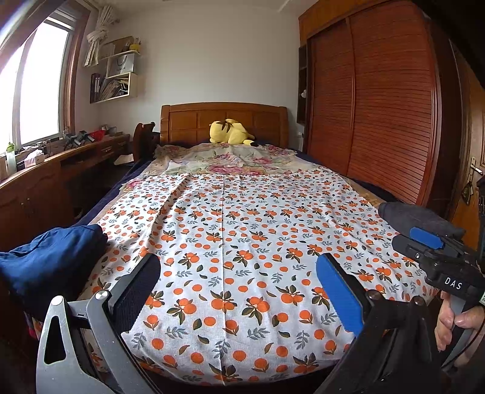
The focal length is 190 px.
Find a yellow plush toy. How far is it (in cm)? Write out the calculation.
Position in the image: (229, 131)
Endpoints: (209, 131), (247, 132)
Span in pixels = sqrt((247 - 209)^2 + (132 - 131)^2) = 38 px
Real span: about 36.0 cm
Distance from the camera = focal length * real span / span in pixels = 190 * 36.0 / 38 = 180.0 cm
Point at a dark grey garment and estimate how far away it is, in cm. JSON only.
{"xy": [394, 212], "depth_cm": 52.8}
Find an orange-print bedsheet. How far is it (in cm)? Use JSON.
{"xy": [238, 307], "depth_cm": 30.8}
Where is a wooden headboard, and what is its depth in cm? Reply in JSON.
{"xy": [184, 123], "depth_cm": 181.0}
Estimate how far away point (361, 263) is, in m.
0.39
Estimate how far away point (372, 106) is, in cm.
83.4
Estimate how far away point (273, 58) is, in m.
1.69
